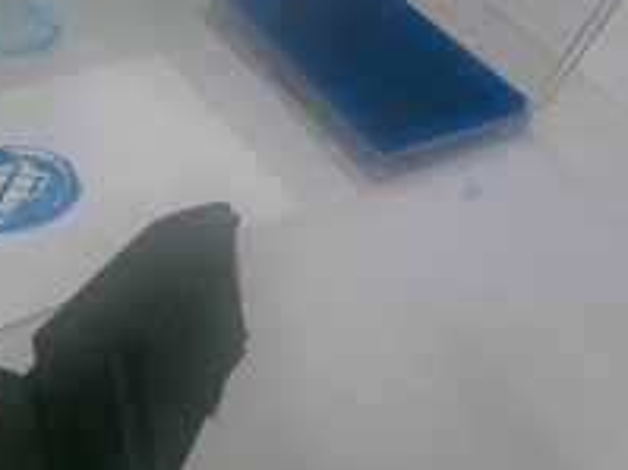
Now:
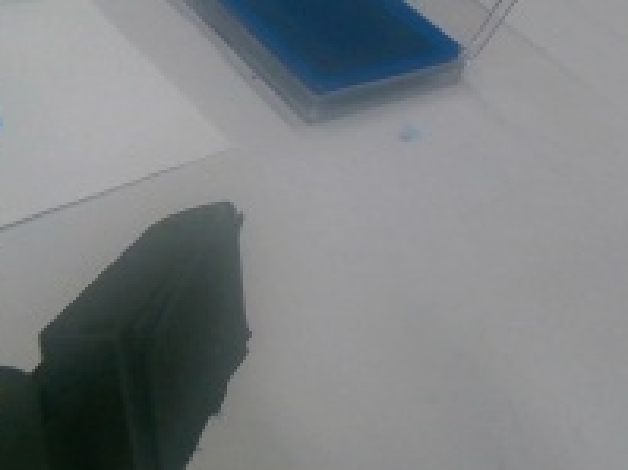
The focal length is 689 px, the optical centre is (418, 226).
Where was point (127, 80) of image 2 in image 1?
[201, 141]
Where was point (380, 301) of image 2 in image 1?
[447, 370]
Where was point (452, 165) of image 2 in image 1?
[520, 223]
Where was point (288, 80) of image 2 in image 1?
[356, 139]
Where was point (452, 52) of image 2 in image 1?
[519, 103]
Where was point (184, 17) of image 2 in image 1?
[255, 73]
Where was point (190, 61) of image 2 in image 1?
[261, 119]
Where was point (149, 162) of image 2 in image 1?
hidden
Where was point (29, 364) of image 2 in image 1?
hidden
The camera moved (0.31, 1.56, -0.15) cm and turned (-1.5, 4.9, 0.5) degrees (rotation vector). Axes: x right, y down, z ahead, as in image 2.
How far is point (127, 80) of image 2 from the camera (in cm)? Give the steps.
Same point in image 1: (201, 141)
Lens distortion: small
Without the rotation = (201, 141) rotated by (1.5, -4.9, -0.5) degrees = (132, 122)
Parallax in y = 122 - 80 = 42 px
Pixels from centre = 122 - 226 = -104 px
Depth = (focal length · move down - pixels from centre · move ahead) / parallax = (689 · 1.56 - (-104) · (-0.15)) / 42 = (1074.84 - 15.6) / 42 = 1059.24 / 42 = 25.2 cm
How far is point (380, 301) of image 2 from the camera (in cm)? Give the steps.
Same point in image 1: (447, 370)
Lens distortion: small
Without the rotation = (447, 370) rotated by (1.5, -4.9, -0.5) degrees = (389, 351)
Parallax in y = 351 - 301 = 50 px
Pixels from centre = 351 - 226 = 125 px
Depth = (focal length · move down - pixels from centre · move ahead) / parallax = (689 · 1.56 - 125 · (-0.15)) / 50 = (1074.84 - (-18.75)) / 50 = 1093.59 / 50 = 21.9 cm
